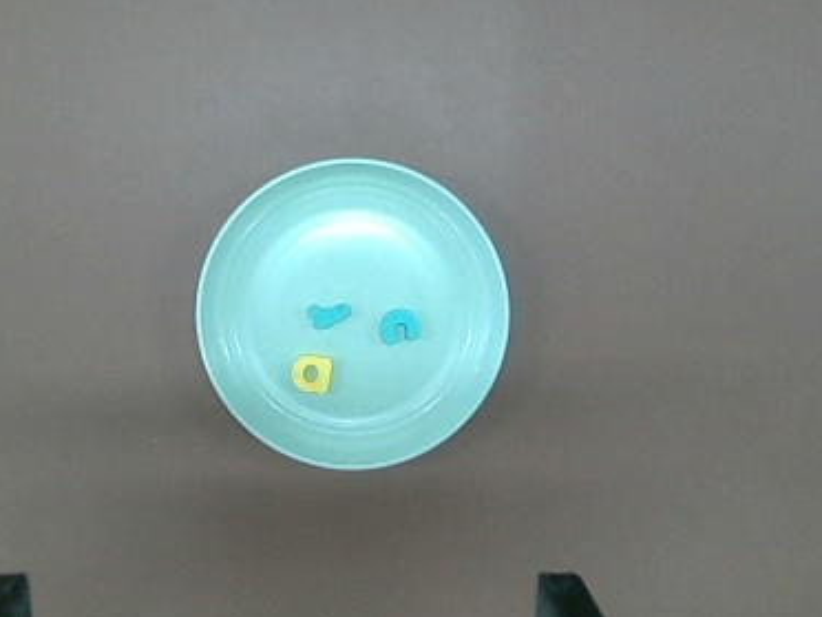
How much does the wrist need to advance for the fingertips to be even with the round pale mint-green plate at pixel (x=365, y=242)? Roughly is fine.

Around 0.40 meters

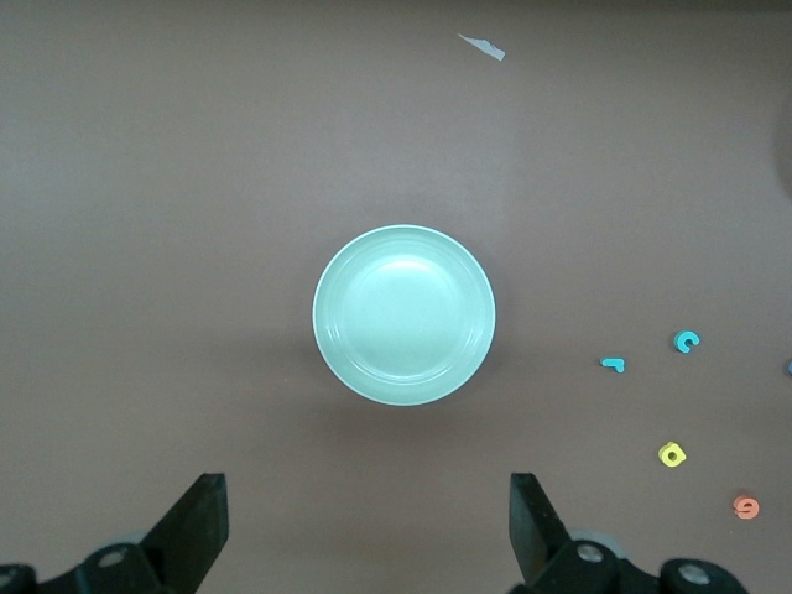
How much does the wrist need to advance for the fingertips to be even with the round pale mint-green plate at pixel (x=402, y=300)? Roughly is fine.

Around 0.38 meters

